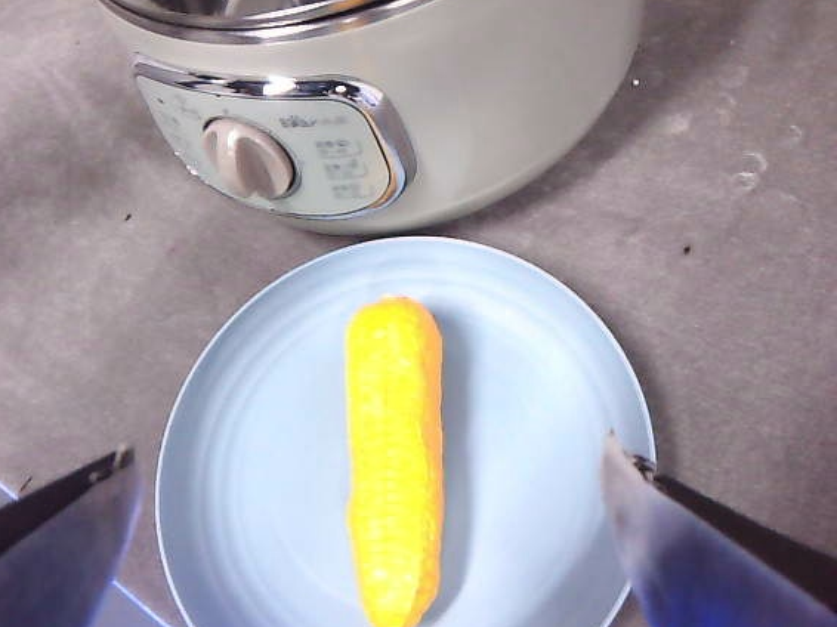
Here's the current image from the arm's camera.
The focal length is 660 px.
lateral gap from the jaws to the plate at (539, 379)	Right 70 millimetres
the plate forward offset from the fingertips along the approach axis	142 millimetres
the corn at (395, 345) approach depth from the jaw tips	127 millimetres
the corn sideways correction	Right 8 millimetres
